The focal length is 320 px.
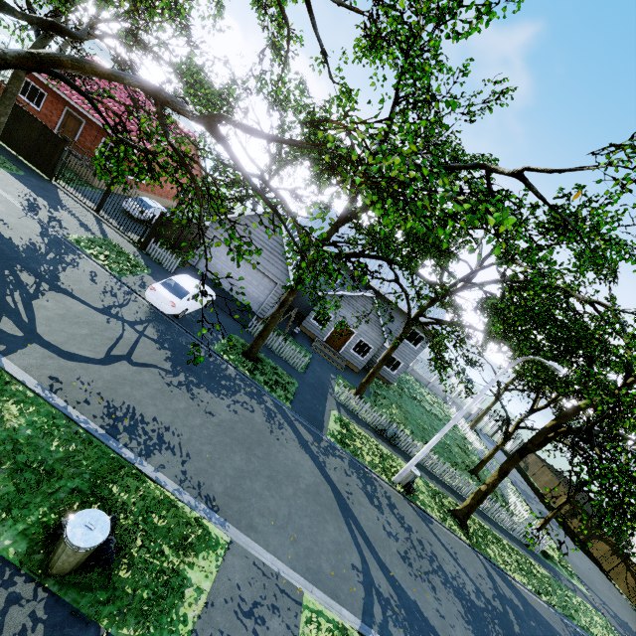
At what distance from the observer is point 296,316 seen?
2823 centimetres

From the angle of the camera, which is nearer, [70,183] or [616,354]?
[616,354]

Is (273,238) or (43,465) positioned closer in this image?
(43,465)

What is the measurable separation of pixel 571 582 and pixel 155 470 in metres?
25.7

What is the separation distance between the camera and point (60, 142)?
17922 millimetres

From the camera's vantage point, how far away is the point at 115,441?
812cm

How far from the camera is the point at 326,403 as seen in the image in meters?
17.7

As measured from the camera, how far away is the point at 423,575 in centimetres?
1138

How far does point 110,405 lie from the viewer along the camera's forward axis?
886 cm

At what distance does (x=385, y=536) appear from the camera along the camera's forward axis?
11.8m

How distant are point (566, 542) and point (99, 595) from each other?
3394 centimetres

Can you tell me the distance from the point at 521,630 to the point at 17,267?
23.0 meters

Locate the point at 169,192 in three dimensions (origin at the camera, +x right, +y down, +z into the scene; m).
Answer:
(-13.79, -11.67, 29.52)

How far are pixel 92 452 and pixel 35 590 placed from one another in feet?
9.12

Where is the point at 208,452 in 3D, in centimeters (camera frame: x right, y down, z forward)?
(-335, 411, 971)

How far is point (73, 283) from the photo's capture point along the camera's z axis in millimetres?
12219

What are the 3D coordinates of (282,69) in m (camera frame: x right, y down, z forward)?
(-0.93, -6.57, 8.40)

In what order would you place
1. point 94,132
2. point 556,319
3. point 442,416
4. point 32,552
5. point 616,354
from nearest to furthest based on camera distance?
point 32,552, point 616,354, point 556,319, point 94,132, point 442,416

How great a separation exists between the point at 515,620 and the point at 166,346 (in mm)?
17731

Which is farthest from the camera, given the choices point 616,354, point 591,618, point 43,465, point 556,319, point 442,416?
point 442,416

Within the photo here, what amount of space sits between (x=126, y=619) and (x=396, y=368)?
2519 cm

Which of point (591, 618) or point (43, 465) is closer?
point (43, 465)

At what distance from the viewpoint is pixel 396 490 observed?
1511cm
